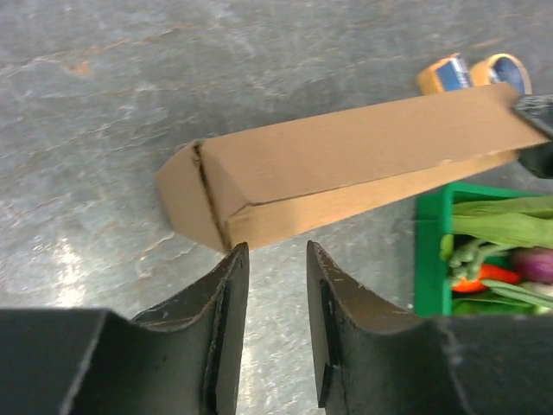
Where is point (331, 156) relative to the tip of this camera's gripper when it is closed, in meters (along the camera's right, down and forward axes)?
(0.028, -0.046, 0.026)

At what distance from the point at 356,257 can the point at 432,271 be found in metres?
0.100

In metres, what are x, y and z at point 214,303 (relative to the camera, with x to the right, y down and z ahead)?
(-0.017, 0.024, 0.085)

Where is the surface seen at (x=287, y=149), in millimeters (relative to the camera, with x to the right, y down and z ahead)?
(3, -30, 173)

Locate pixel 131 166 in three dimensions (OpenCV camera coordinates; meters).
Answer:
(-0.143, -0.040, 0.322)

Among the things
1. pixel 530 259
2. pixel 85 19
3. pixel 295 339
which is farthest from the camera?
pixel 530 259

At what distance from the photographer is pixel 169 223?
334 millimetres

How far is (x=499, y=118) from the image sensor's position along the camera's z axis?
9.33 inches

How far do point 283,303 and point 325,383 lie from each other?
0.281 metres

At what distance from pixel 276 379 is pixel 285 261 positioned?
0.131m

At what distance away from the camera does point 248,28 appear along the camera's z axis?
377 millimetres

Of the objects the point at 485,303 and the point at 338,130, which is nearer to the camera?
the point at 338,130

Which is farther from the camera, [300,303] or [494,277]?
[494,277]

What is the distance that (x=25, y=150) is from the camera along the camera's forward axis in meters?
0.287

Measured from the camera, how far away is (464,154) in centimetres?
19.9

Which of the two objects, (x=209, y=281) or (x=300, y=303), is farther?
(x=300, y=303)

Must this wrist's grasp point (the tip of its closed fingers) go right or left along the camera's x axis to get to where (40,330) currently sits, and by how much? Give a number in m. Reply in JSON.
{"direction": "left", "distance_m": 0.021}

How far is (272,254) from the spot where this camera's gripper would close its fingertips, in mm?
233

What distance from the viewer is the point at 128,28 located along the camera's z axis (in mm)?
325

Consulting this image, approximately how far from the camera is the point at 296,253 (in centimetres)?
39.3

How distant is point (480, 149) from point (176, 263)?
10.91 inches

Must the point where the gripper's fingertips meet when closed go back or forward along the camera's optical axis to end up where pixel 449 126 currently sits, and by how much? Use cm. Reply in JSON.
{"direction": "forward", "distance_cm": 6.4}

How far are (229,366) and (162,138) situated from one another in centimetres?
27.6

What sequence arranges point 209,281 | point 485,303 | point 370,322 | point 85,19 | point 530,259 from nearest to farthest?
point 370,322
point 209,281
point 85,19
point 485,303
point 530,259

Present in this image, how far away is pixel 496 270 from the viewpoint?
48.9cm

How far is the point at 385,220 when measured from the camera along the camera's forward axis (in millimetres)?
451

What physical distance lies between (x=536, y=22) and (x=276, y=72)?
1.830ft
